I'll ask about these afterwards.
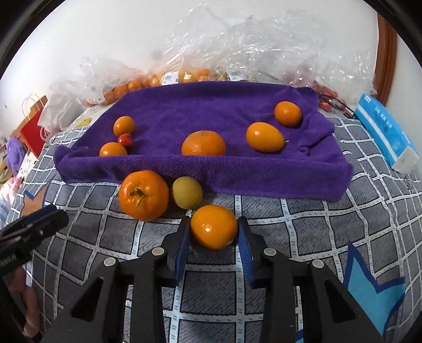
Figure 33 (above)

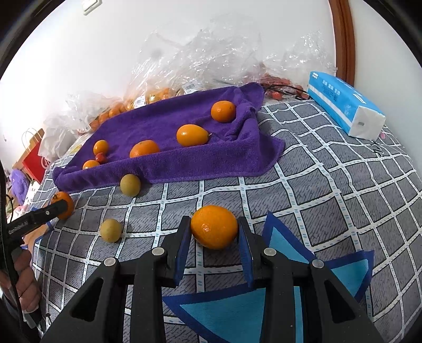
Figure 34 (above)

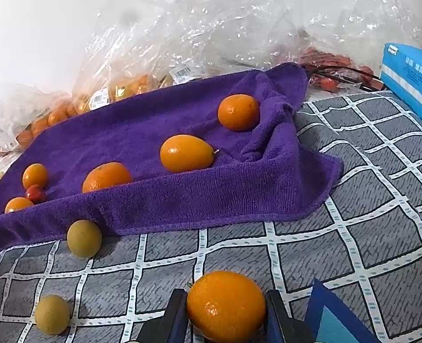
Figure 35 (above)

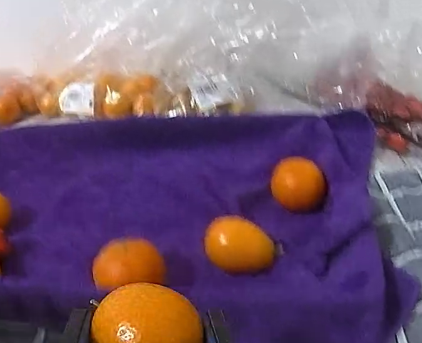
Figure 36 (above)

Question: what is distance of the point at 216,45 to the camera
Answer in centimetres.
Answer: 39.3

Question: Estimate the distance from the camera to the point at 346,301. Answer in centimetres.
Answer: 17.2

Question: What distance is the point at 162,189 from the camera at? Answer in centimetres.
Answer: 30.8

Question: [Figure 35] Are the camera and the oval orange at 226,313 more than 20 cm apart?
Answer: No.

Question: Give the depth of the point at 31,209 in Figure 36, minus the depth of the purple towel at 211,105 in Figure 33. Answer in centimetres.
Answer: 4.4

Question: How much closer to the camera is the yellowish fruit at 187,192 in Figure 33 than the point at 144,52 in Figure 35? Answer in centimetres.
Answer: 29.7

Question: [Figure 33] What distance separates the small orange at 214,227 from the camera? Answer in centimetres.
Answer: 10.1

